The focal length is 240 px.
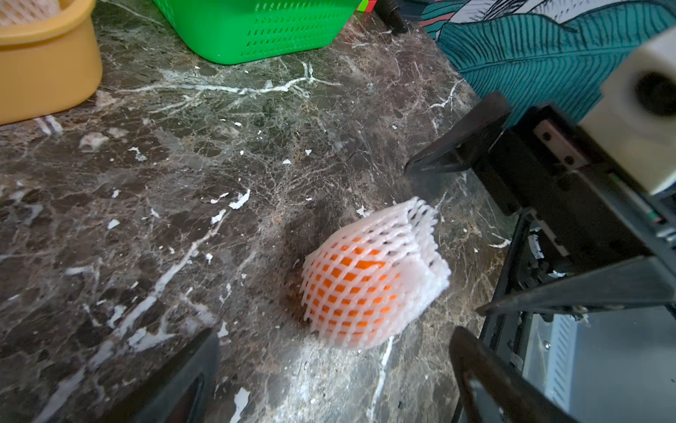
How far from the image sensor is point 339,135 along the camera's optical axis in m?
0.275

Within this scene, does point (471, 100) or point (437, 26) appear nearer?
point (471, 100)

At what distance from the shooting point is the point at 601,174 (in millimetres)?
137

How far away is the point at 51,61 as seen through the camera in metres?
0.129

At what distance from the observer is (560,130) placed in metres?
0.157

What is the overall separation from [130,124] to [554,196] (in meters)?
0.308

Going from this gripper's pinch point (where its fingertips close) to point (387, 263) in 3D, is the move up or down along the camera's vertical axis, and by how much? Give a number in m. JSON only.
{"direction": "up", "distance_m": 0.018}

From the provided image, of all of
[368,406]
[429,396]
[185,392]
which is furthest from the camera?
[429,396]

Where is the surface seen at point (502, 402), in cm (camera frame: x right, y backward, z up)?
(4.8, -6.7, -5.2)

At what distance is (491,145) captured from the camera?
0.196 m

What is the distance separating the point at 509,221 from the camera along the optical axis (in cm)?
37.2

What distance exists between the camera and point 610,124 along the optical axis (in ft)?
0.440

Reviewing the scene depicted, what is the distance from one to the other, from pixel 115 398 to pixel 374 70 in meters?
0.416

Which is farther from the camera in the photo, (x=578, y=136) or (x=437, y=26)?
(x=437, y=26)

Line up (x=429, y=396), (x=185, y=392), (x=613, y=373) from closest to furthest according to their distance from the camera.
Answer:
(x=185, y=392) < (x=429, y=396) < (x=613, y=373)

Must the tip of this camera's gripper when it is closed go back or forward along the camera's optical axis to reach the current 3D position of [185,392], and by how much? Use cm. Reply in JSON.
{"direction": "back", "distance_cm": 1.8}

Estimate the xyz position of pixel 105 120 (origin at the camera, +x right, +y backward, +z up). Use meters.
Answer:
(-0.164, -0.171, 0.057)

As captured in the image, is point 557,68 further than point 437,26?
No

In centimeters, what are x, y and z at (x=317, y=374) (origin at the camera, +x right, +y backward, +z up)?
(-1.0, -17.0, -11.4)

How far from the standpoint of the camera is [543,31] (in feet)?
1.510

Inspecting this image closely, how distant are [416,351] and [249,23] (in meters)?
0.302

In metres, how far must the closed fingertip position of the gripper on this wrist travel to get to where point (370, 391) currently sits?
0.123

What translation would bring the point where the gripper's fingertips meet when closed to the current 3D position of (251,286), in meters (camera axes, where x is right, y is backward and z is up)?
(-0.059, -0.078, -0.005)

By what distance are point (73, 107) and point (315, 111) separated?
0.647 ft

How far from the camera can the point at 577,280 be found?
0.122 metres

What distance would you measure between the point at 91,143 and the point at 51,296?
9.3 cm

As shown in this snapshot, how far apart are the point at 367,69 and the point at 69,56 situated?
32.0cm
